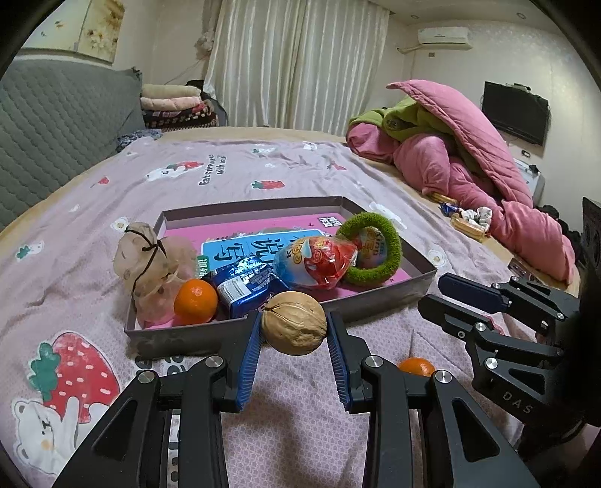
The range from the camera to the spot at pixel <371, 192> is 519 mm.
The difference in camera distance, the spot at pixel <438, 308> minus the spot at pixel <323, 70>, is -1959 mm.
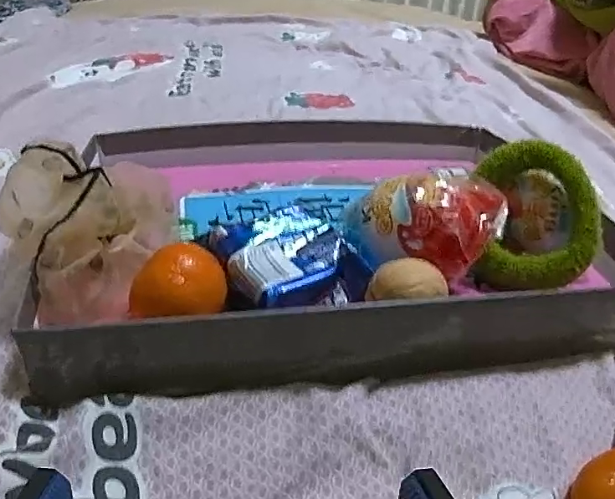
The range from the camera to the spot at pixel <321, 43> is 738 mm.
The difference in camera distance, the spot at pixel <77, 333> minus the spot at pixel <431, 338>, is -34 mm.
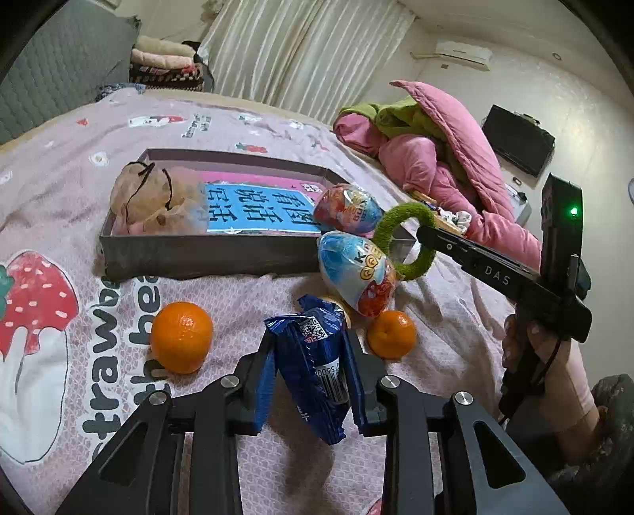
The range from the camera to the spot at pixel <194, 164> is 290 mm.
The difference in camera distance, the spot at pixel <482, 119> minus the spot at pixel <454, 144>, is 1072 mm.
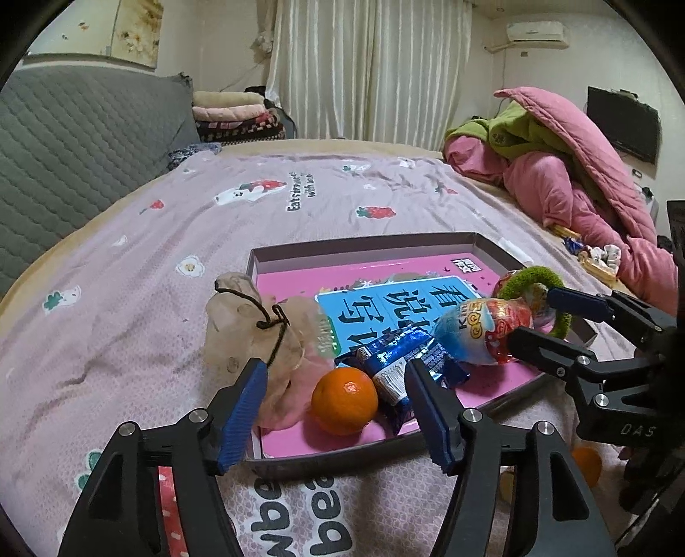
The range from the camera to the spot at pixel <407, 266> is 300 mm.
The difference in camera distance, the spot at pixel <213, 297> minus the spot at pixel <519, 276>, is -34 mm.
